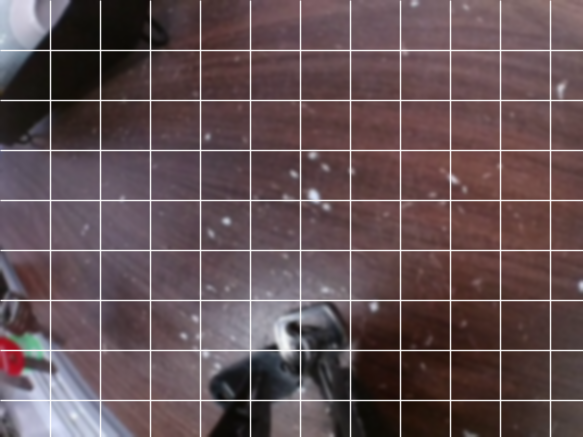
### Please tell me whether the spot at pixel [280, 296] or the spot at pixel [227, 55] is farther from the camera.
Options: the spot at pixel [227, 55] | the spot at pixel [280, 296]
the spot at pixel [227, 55]

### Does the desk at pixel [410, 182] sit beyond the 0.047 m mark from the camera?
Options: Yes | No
Yes

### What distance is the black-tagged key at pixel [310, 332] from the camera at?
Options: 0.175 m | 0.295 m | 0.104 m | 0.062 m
0.104 m

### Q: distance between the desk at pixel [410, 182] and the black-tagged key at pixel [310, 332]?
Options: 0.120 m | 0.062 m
0.062 m

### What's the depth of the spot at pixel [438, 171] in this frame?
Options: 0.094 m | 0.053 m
0.094 m

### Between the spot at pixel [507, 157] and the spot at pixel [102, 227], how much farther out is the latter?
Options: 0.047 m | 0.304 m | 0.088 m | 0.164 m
0.088 m

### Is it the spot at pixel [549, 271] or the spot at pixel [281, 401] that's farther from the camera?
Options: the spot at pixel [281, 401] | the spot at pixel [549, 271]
the spot at pixel [281, 401]

